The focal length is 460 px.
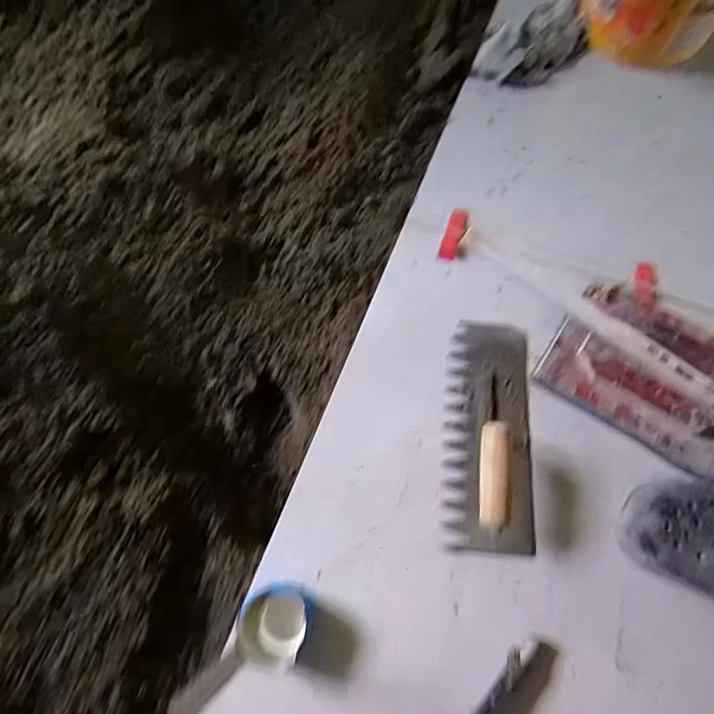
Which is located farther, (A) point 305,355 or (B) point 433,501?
(A) point 305,355

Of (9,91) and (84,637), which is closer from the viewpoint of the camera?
(84,637)

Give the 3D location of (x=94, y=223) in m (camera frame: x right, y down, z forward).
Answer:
(-0.344, -0.174, 0.603)

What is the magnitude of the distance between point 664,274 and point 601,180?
172 mm

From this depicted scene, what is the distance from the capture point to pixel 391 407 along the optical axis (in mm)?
585

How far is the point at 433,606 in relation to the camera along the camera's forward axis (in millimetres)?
512

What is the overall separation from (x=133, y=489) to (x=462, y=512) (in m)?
0.383

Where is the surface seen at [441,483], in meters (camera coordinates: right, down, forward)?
(0.101, 0.151, 0.552)

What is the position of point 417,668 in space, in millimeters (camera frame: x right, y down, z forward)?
(64, 333, 493)

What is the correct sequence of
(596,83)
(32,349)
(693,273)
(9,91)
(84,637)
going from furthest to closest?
1. (9,91)
2. (596,83)
3. (693,273)
4. (32,349)
5. (84,637)

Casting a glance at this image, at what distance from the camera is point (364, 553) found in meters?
0.534

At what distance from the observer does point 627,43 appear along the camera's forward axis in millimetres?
731

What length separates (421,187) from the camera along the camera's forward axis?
690 millimetres

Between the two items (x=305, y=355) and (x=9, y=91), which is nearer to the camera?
(x=305, y=355)

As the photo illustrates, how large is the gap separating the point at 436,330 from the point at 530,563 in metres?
0.300

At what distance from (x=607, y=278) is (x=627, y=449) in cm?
23.7

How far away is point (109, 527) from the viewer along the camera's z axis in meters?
0.514

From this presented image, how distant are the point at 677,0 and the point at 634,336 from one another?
0.525 meters

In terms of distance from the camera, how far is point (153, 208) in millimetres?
620

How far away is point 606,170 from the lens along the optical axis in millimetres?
689

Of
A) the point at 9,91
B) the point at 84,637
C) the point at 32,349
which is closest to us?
the point at 84,637

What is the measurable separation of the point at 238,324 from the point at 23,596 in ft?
1.271

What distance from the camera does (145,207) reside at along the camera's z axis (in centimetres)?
62.6
